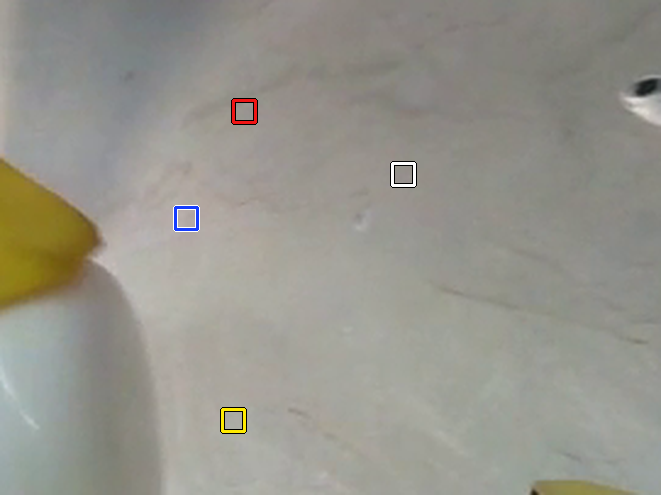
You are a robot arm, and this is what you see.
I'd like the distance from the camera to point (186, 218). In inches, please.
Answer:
It's roughly 14.2 inches from the lens.
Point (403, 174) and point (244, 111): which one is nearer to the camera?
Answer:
Going with point (403, 174).
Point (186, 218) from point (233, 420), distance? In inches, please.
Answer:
Roughly 3.0 inches in a straight line.
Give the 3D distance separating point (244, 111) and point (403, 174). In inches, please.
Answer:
About 2.9 inches, straight-line.
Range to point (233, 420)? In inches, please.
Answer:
I'd estimate 13.7 inches.
